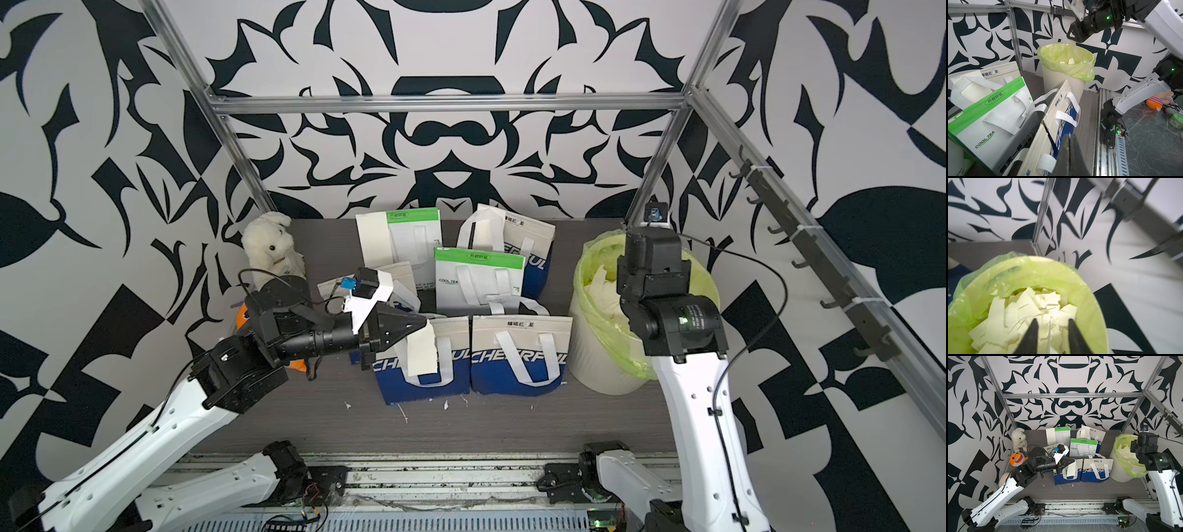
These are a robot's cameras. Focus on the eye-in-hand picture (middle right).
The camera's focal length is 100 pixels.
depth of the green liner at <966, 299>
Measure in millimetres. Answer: about 135 mm
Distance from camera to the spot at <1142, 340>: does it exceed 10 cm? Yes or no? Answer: yes
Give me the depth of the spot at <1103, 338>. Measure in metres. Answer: about 0.216 m
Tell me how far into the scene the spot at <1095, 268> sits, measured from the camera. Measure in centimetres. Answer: about 36.0 cm
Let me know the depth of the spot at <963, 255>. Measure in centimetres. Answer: about 42.2 cm
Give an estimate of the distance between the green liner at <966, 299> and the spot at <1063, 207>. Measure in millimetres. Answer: about 457 mm
